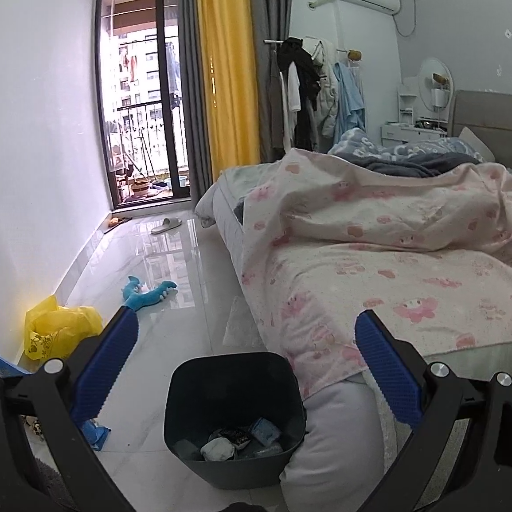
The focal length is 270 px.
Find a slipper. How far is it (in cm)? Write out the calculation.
Pixel: (167, 226)
Endpoints: (150, 232), (179, 218)
Apparent span = √((179 - 150)² + (232 - 218)²) = 32 px
Actual span ≈ 23.7 cm
Depth = focal length · actual span / apparent span = 270 · 23.7 / 32 = 200.0 cm
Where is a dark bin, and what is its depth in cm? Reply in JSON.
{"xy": [231, 405], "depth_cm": 53.9}
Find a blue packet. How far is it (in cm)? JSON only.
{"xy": [93, 430], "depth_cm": 48.8}
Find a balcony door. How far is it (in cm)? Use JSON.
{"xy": [146, 117], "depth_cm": 282.6}
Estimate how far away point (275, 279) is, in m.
0.522
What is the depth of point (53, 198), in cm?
116.0
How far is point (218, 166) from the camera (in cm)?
207.8
